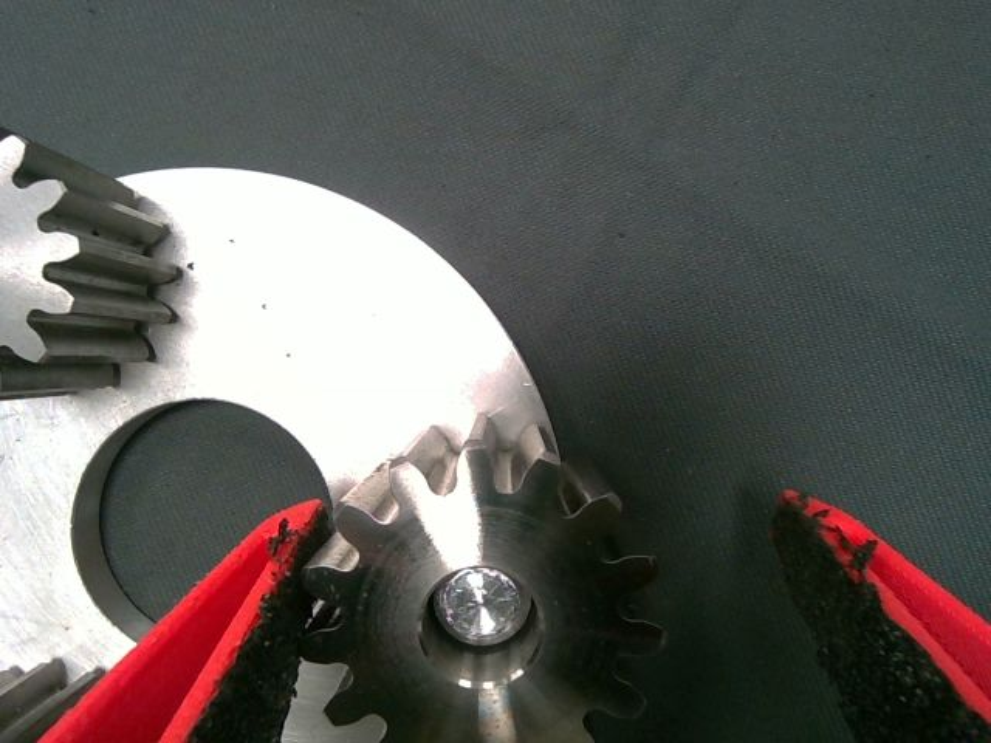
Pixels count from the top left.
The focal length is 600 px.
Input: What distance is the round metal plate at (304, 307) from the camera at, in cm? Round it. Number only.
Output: 11
